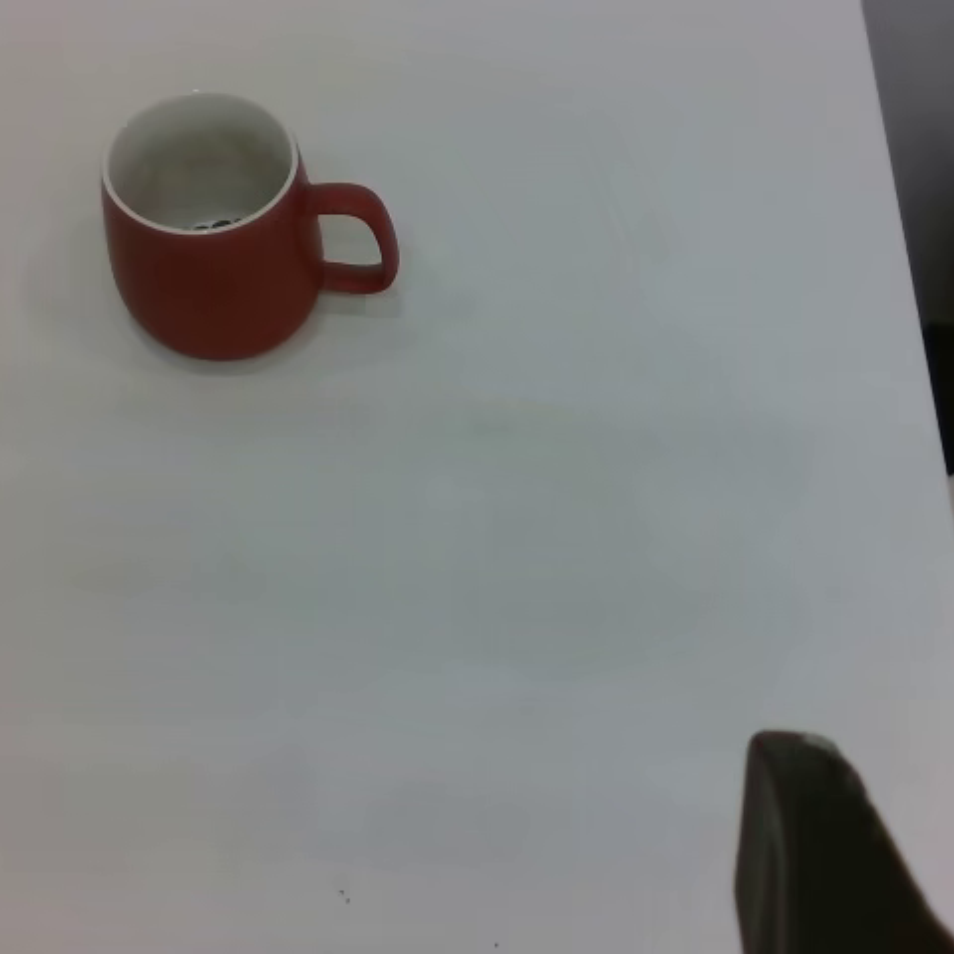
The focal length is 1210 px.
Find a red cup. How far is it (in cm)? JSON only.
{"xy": [213, 207], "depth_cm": 56.2}
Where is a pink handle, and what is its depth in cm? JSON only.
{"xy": [332, 199], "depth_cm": 50.2}
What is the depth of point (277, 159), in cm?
50.8
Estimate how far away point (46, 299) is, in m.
0.552
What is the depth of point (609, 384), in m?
0.543
